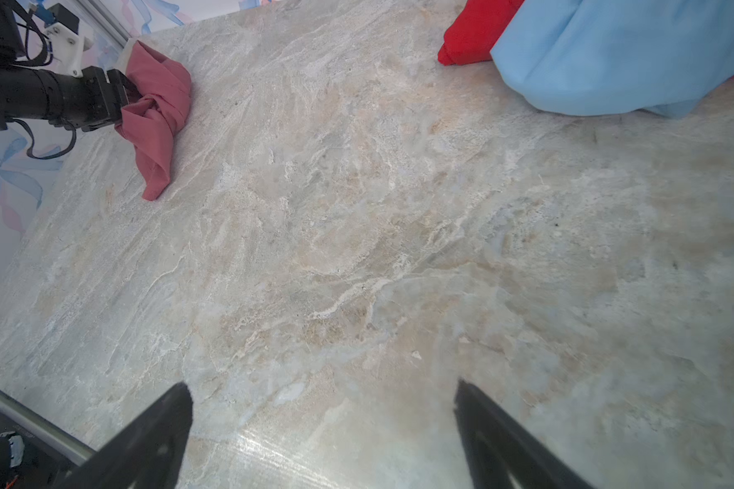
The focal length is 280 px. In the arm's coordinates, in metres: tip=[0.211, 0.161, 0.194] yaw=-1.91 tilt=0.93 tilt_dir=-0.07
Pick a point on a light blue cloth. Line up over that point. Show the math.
Light blue cloth: at (593, 51)
Where the gripper would land: (392, 380)
Error right in the image: about 0.195 m
Error up in the image: about 0.234 m
Image right, in the arm's axes = (cos(yaw), sin(yaw)) = (cos(-1.91), sin(-1.91)) = (-0.333, -0.943)
Image up, in the arm's axes = (-sin(yaw), cos(yaw)) = (0.943, -0.333)
Move = error right * image right + error up * image up = 0.195 * (-0.333, -0.943) + 0.234 * (0.943, -0.333) = (0.156, -0.262) m
Goal = tip + move = (0.211, 0.161) + (0.156, -0.262) = (0.367, -0.101) m
Length of the move = sqrt(0.156^2 + (-0.262)^2) = 0.305 m
Lined up before the move (within 0.02 m)? 0.305 >= 0.02, so no
